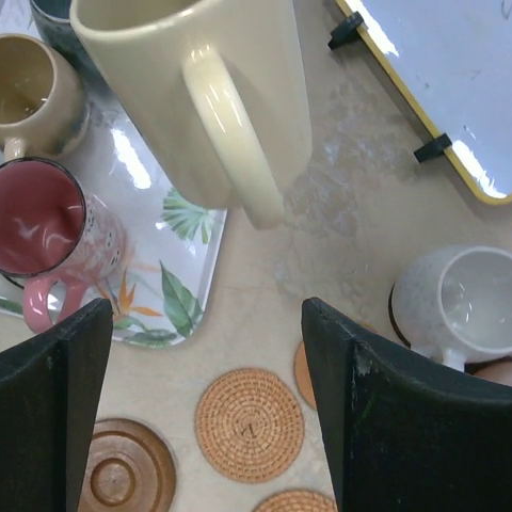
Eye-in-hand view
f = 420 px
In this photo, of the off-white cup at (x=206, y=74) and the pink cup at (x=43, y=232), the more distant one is the pink cup.
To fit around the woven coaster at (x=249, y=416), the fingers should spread 0.097 m.
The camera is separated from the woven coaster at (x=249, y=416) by 0.379 m.
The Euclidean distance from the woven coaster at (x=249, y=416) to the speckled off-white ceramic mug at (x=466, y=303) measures 0.224 m.
